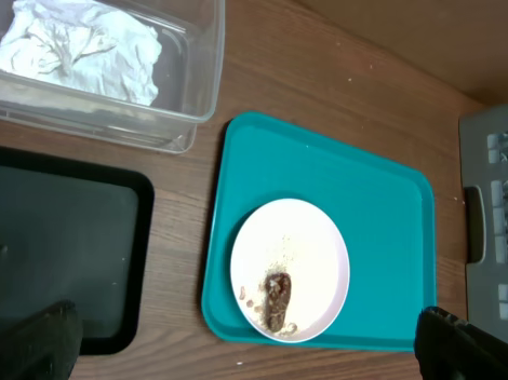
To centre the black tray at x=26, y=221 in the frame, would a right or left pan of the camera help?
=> Left.
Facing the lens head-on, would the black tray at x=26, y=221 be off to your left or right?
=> Right.
